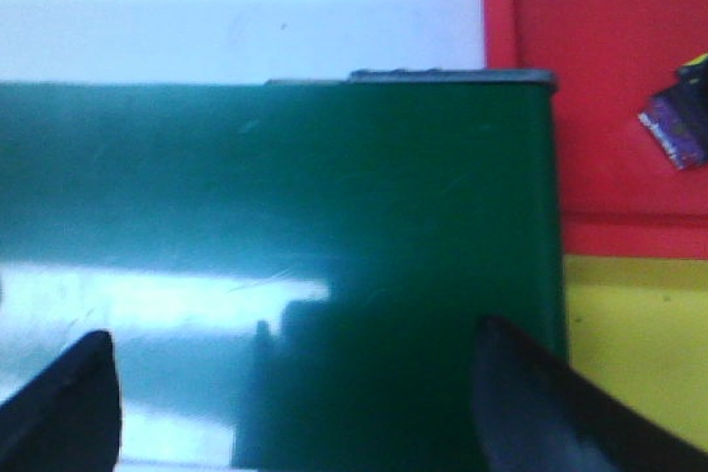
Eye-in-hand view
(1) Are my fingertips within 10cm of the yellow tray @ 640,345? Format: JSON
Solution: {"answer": false}
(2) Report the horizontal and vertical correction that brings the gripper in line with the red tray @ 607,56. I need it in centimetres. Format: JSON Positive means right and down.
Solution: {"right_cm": 15.0, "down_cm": -2.4}
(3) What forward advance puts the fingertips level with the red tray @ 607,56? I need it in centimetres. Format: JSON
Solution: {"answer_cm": 22.3}
